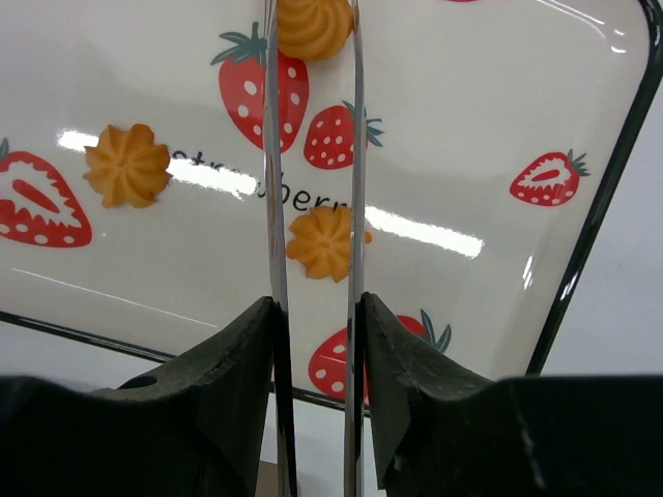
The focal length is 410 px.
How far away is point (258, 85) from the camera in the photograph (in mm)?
210

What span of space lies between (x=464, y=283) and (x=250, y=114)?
0.151m

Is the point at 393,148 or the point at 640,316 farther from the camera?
the point at 640,316

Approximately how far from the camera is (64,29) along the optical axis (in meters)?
0.198

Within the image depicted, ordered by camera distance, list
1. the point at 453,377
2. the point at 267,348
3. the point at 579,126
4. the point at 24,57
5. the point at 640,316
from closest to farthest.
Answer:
the point at 453,377 → the point at 267,348 → the point at 24,57 → the point at 579,126 → the point at 640,316

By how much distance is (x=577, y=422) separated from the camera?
0.103 ft

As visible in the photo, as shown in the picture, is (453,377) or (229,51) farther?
(229,51)

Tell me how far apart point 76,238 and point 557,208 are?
0.872 ft

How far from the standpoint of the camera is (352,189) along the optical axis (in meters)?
0.221

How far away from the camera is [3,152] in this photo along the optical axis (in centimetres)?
20.4

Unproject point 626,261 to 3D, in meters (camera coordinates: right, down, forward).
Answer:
(0.177, 0.006, 0.245)

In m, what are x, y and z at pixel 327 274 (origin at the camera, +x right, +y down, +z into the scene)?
(-0.003, 0.013, 0.228)

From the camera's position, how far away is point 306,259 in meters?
0.225

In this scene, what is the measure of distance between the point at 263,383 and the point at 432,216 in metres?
0.146

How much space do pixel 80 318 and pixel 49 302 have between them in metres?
0.018

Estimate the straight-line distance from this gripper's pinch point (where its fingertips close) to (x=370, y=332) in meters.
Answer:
0.041

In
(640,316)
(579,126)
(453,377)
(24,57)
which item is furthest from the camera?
(640,316)

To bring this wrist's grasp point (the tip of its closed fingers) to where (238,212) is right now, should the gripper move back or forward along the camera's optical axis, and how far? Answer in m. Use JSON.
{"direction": "forward", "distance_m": 0.070}

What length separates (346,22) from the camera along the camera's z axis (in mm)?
195

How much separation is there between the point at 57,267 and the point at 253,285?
0.340ft

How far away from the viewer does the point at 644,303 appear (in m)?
0.251

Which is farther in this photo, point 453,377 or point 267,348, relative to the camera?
point 267,348

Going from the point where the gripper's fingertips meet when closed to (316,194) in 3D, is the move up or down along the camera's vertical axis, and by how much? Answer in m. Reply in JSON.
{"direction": "up", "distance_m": 0.050}

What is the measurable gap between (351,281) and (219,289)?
0.073 metres

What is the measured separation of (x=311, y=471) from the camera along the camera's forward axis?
0.250 meters

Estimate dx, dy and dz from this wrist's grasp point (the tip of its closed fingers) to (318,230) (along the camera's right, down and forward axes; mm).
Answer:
(-3, -30, 71)

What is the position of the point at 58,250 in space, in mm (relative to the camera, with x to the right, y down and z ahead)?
(-145, -1, 214)
